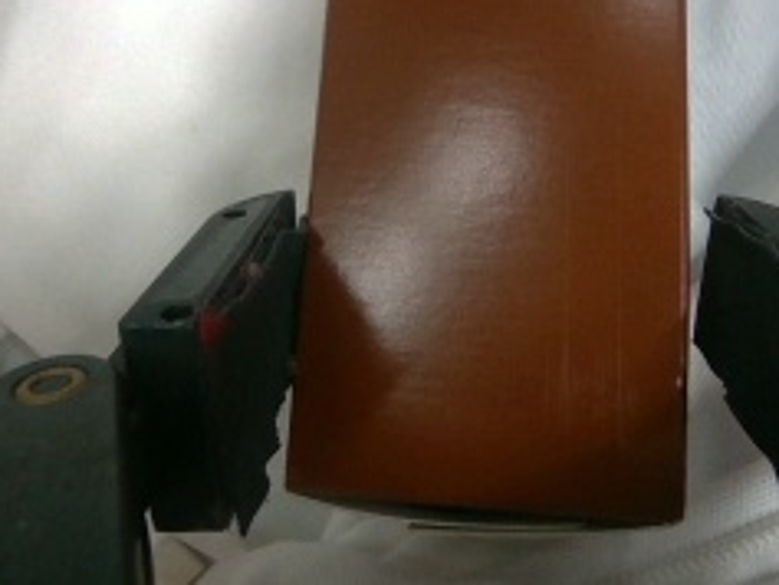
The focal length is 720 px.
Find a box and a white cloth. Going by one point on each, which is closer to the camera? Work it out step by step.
Box: at (497, 175), depth ≈ 8.1 cm
White cloth: at (18, 77), depth ≈ 15.8 cm
Comparison: 8.1 < 15.8
Answer: box
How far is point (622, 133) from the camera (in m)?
0.081
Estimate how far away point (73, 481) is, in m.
0.055
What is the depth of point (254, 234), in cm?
8.3
